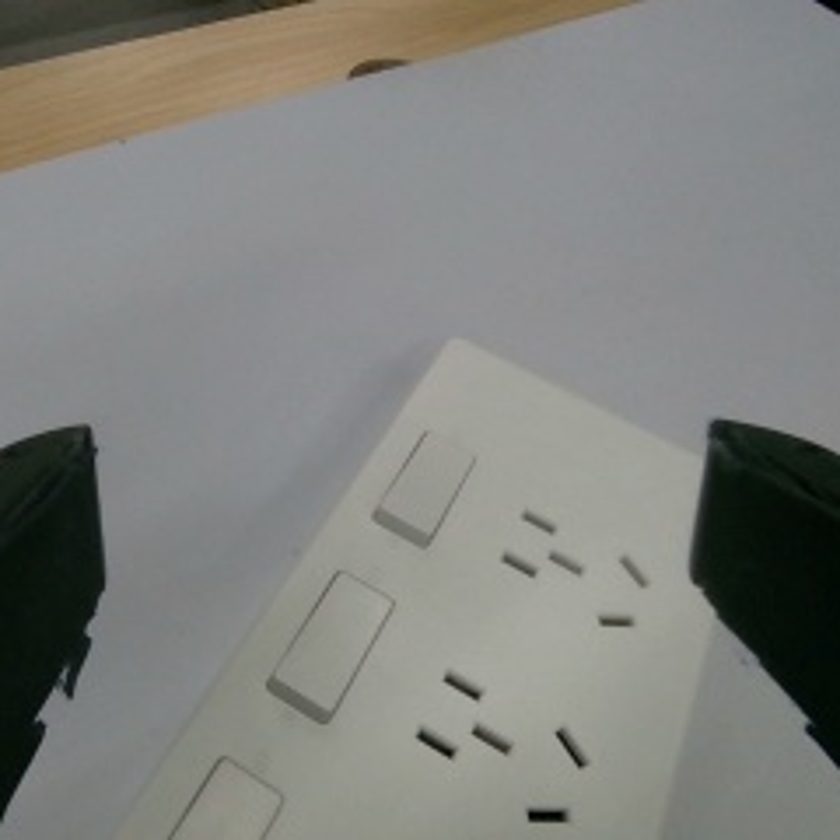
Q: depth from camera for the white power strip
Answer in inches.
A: 6.2 inches.
